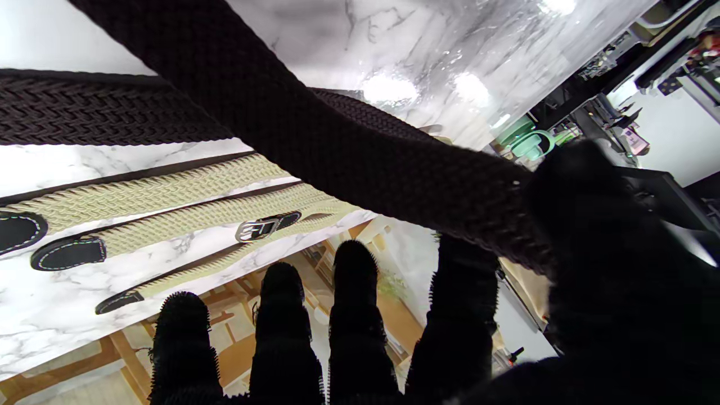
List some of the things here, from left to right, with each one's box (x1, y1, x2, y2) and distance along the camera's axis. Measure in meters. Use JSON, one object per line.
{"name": "beige braided belt", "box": [0, 154, 290, 254], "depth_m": 0.148}
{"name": "wooden chair", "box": [0, 337, 120, 405], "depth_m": 0.393}
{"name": "beige braided belt", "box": [31, 184, 340, 271], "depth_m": 0.190}
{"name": "beige braided belt", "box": [95, 197, 357, 314], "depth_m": 0.427}
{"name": "wooden chair", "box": [110, 273, 260, 400], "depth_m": 0.583}

